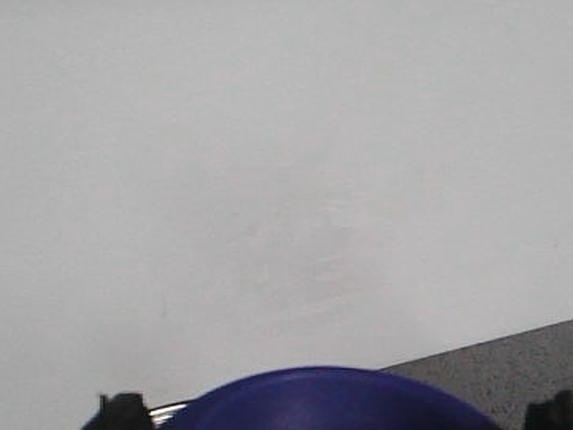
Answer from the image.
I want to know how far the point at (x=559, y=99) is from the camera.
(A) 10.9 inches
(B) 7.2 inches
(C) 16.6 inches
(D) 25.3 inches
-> (C) 16.6 inches
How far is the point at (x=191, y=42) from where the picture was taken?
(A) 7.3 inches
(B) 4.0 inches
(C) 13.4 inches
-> (C) 13.4 inches
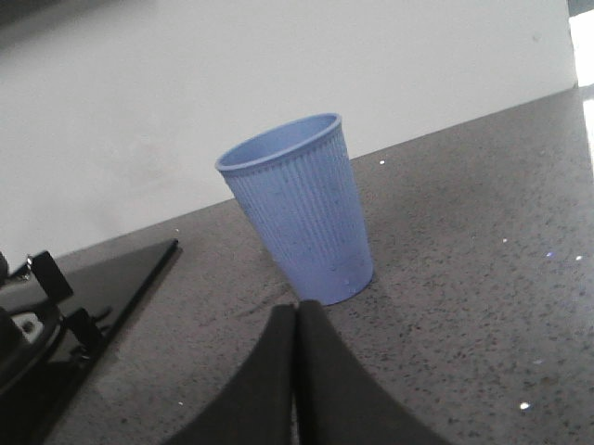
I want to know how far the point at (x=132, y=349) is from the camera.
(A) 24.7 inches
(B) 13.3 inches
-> (B) 13.3 inches
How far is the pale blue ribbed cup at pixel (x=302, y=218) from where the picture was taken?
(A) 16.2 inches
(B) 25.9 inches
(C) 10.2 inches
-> (C) 10.2 inches
